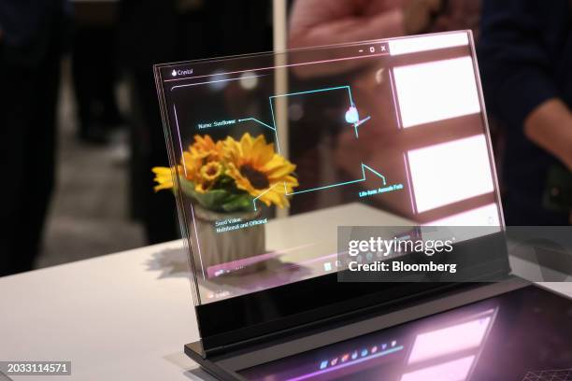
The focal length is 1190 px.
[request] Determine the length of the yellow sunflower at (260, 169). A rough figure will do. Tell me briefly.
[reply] close to 0.1 meters
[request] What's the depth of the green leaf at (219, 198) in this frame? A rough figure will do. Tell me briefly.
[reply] Looks like 1.3 meters.
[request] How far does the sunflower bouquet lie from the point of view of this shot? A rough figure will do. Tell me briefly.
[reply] Around 1.3 meters.
